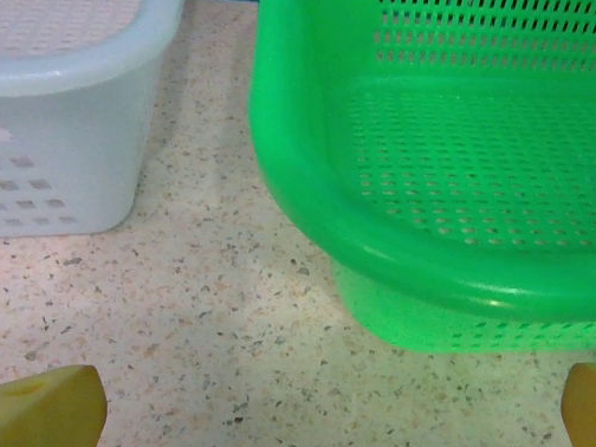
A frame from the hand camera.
Which side edge of the image is the bright green perforated plastic basket at x=478, y=97 close to, left or right?
Right

Would turning the camera to the right make the white basket at x=62, y=18 drift toward the edge of the frame?
Yes

